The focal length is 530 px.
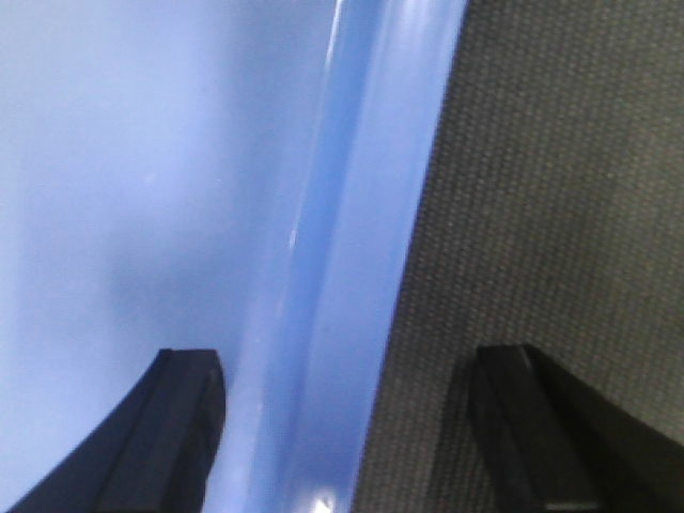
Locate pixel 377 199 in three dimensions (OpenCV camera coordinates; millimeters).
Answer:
(6, -7, 92)

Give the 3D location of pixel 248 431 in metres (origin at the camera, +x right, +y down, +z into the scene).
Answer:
(-0.022, 0.045, 0.125)

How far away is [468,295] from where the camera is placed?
0.115 metres

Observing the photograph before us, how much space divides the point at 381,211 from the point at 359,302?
17 millimetres

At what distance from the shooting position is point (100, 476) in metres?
0.073

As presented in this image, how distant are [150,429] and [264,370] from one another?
0.131ft

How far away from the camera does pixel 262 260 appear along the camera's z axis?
0.383 ft

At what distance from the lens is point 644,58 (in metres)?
0.107

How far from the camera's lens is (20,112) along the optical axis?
10.9 centimetres

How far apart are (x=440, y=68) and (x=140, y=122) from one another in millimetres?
61

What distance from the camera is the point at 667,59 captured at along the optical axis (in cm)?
10.6

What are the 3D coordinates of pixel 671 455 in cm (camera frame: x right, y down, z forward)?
(4.5, 2.9, 7.2)

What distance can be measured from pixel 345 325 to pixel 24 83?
0.267ft

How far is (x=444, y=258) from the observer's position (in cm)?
11.4

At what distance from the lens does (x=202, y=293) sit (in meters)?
0.119

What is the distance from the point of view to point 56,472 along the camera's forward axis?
0.073 meters

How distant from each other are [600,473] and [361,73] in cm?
8.0

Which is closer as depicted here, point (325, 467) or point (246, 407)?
point (325, 467)

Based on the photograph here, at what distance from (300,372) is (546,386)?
4.9 cm
